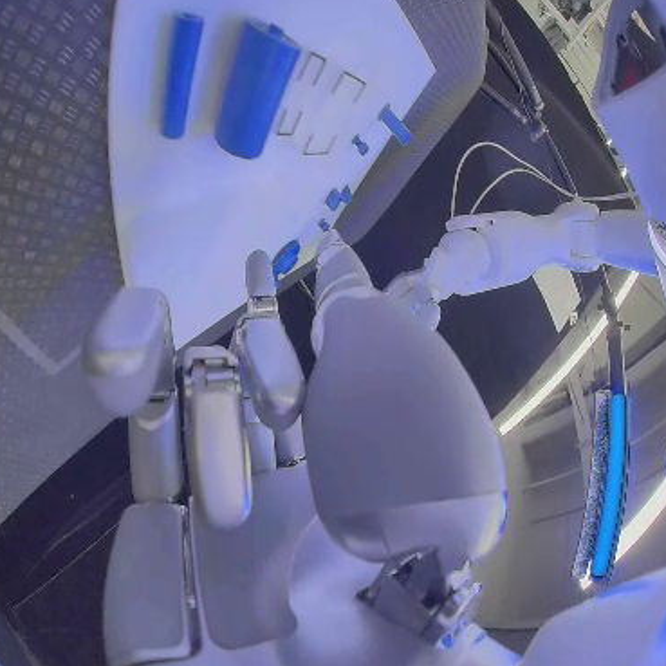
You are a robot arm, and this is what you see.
[request] Looking at this photo, what's the depth of point (410, 62) in cm? Just the number.
[reply] 20.9
[request] I'd like the distance from the camera to point (215, 333). Answer in cm. Just the number.
[reply] 39.9
[request] Could you estimate how far point (378, 224) is from the camera in cm? Just the number.
[reply] 88.1
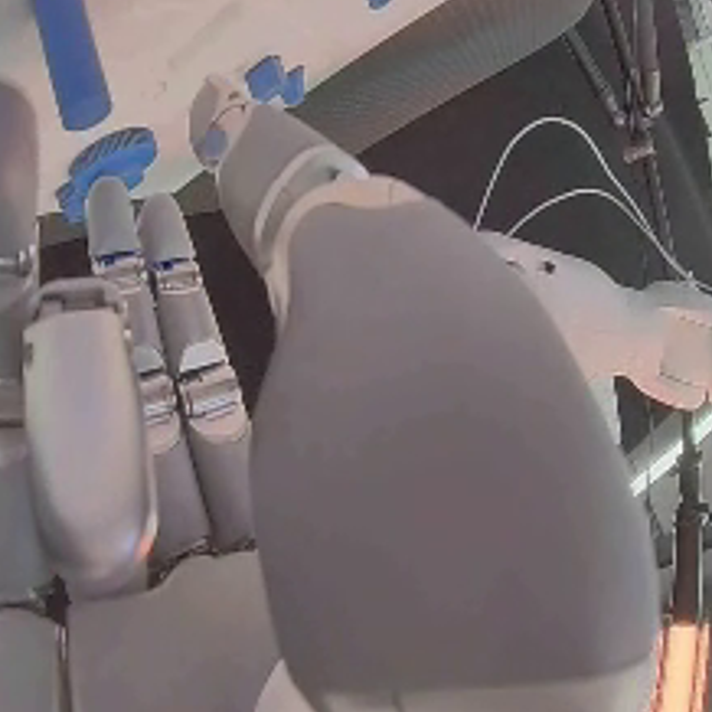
[request] Looking at this photo, what's the depth of point (360, 125) in cm? Just the number.
[reply] 56.7
[request] I'd like the distance from the camera to point (674, 161). Answer in cm. Just the number.
[reply] 116.9
[request] Could you estimate how far point (481, 40) is from the camera in cm? Just the number.
[reply] 44.1
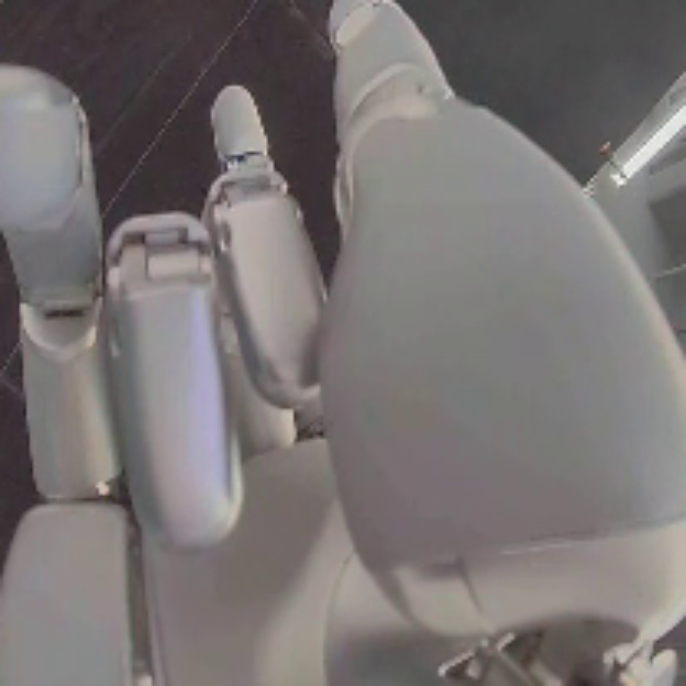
[request] Looking at this photo, what's the depth of point (562, 34) in cm? Just the number.
[reply] 84.4
[request] I'd like the distance from the camera to point (502, 87). Answer in cm. Just the number.
[reply] 93.8
[request] Could you estimate how far point (644, 252) is from the camera in cm? Just the number.
[reply] 239.0
